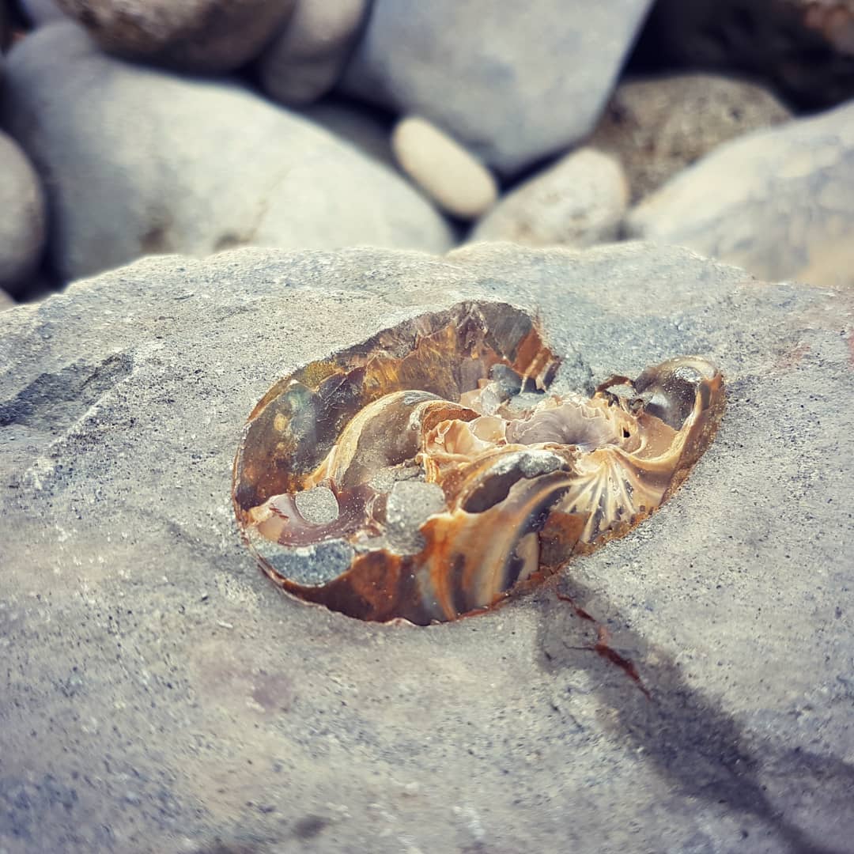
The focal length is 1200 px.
### What's the camera's distance to the rounded stone @ 563,205?
14.3 inches

